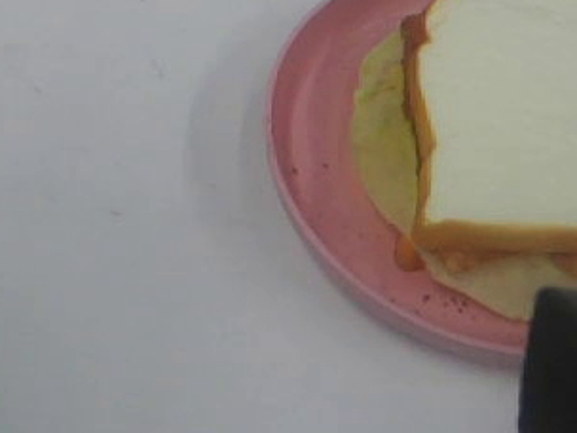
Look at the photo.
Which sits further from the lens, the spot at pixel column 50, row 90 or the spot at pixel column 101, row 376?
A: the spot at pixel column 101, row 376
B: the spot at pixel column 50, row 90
B

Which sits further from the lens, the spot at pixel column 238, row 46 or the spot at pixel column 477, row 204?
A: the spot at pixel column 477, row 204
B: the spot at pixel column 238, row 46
B

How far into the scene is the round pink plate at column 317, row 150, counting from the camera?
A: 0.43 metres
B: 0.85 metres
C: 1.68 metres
A

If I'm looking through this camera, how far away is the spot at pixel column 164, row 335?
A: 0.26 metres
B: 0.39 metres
B

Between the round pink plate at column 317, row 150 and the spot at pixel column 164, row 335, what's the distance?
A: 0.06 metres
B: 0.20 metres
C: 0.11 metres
C

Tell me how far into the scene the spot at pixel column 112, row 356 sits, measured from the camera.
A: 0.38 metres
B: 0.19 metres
A

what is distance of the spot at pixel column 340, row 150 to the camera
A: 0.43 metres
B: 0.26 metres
A

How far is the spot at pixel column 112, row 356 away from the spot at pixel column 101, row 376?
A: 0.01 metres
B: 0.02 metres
A

